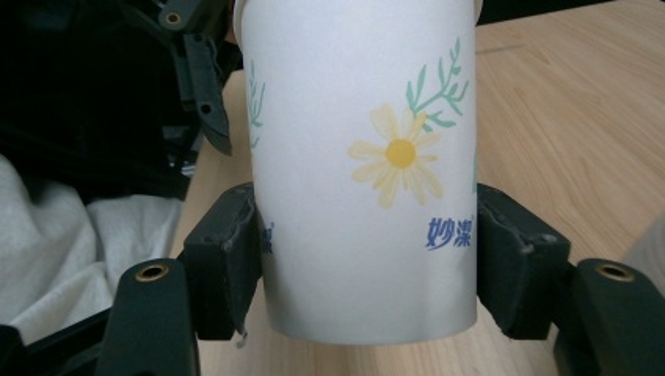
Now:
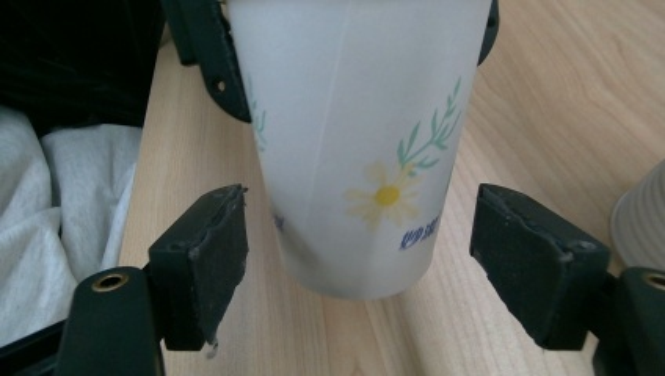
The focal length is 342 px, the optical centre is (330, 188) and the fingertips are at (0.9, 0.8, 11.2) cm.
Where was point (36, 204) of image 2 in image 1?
[86, 259]
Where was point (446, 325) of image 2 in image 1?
out of view
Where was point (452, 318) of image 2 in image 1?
out of view
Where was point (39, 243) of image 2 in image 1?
[94, 286]
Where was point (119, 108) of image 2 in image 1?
[147, 181]
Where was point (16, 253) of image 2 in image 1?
[76, 294]
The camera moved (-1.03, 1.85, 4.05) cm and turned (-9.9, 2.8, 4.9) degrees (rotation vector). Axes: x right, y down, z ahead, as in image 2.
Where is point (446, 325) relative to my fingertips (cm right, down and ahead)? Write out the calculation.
Match in image 1: out of view, so can't triangulate
Depth by eye ≈ 15.8 cm
Right of the camera = (x − centre x) × depth ÷ focal length = (446 − 330) × 15.8 ÷ 342 = 5.4 cm
Down from the camera = (y − centre y) × depth ÷ focal length = (325 − 188) × 15.8 ÷ 342 = 6.3 cm
Offset = (right, down, depth) − fingertips = (5.4, 6.3, 15.8) − (0.9, 0.8, 11.2) = (4.5, 5.5, 4.6) cm
Between the fingers? no
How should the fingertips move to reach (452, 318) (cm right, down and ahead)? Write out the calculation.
Match in image 1: out of view, so can't triangulate
Depth by eye ≈ 15.9 cm
Right of the camera = (x − centre x) × depth ÷ focal length = (452 − 330) × 15.9 ÷ 342 = 5.7 cm
Down from the camera = (y − centre y) × depth ÷ focal length = (318 − 188) × 15.9 ÷ 342 = 6.0 cm
Offset = (right, down, depth) − fingertips = (5.7, 6.0, 15.9) − (0.9, 0.8, 11.2) = (4.8, 5.2, 4.7) cm
Between the fingers? no
